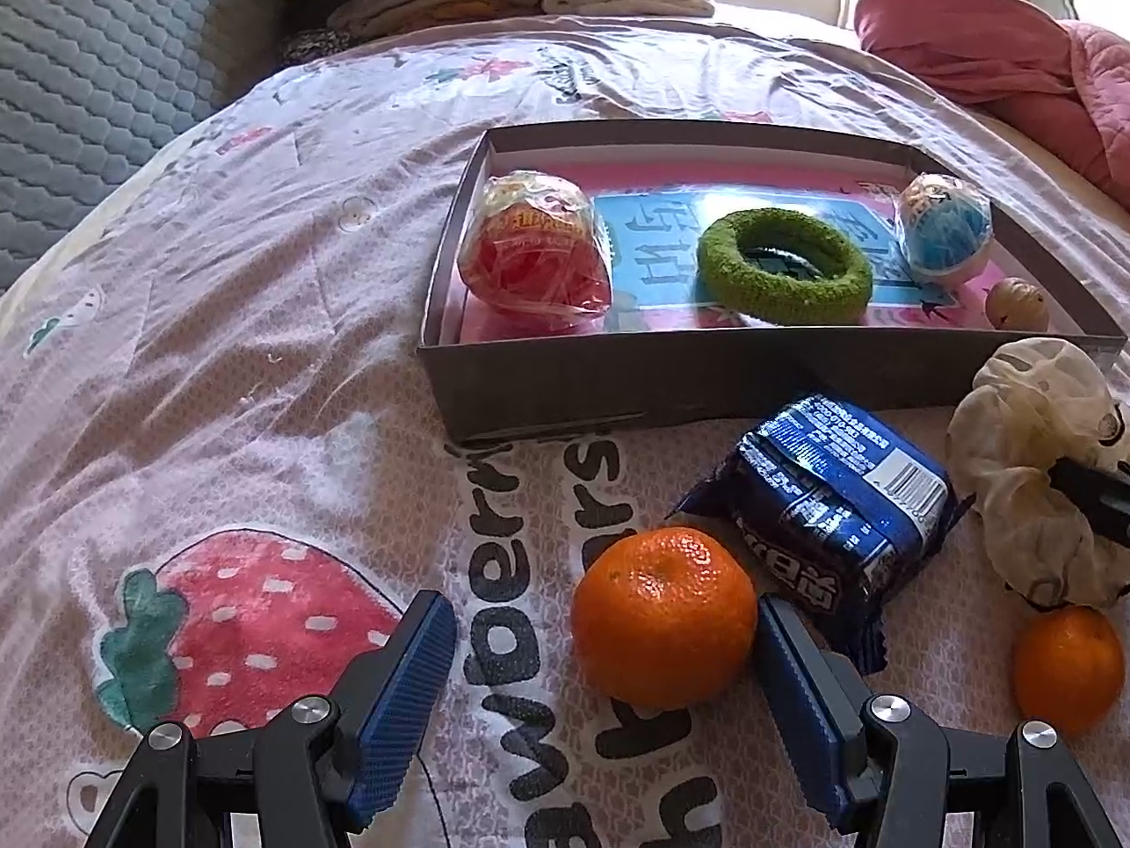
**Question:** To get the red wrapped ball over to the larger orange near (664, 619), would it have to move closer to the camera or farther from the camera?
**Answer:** Closer

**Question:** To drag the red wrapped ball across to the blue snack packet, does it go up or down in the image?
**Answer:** Down

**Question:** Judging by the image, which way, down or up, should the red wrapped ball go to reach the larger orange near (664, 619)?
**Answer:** Down

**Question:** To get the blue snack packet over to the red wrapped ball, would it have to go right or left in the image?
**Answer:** Left

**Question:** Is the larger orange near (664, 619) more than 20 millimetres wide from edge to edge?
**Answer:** Yes

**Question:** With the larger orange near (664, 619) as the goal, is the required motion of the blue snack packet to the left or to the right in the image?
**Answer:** Left

